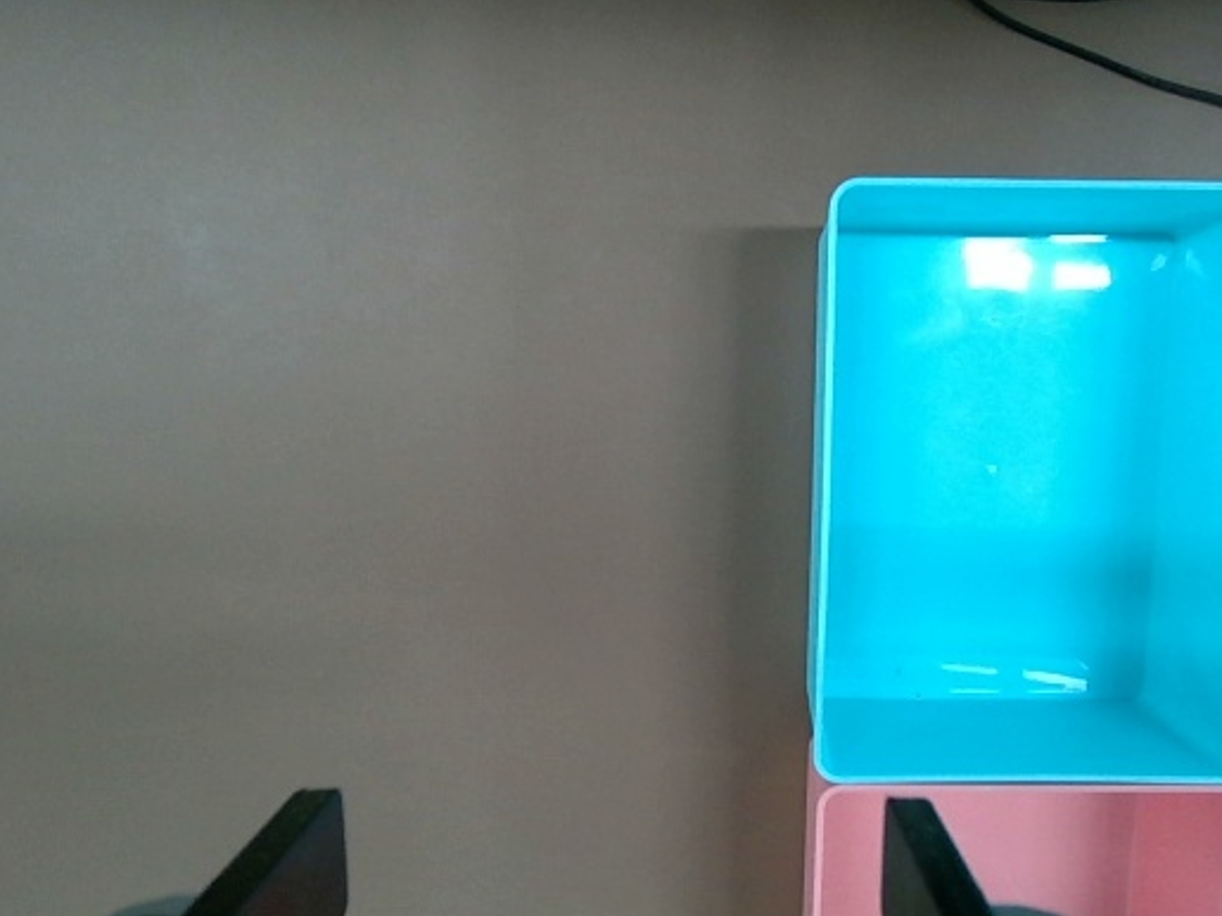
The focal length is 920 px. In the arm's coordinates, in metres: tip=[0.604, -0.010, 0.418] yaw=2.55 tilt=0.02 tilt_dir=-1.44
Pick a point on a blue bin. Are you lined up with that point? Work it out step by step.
Blue bin: pixel (1054, 751)
Where the gripper would land: (667, 509)
Offset right in the picture: about 0.222 m
Offset up in the picture: about -0.135 m
Picture right, in the arm's axes = (cos(yaw), sin(yaw)) = (cos(2.55), sin(2.55)) = (-0.830, 0.558)
Picture up, in the arm's axes = (-sin(yaw), cos(yaw)) = (-0.558, -0.830)
Move = offset right * picture right + offset up * picture up = 0.222 * (-0.830, 0.558) + (-0.135) * (-0.558, -0.830) = (-0.109, 0.236) m
Goal = tip + move = (0.604, -0.010) + (-0.109, 0.236) = (0.495, 0.226) m
Distance to move = sqrt((-0.109)^2 + 0.236^2) = 0.260 m
Lined up (within 0.02 m)? 0.260 >= 0.02, so no
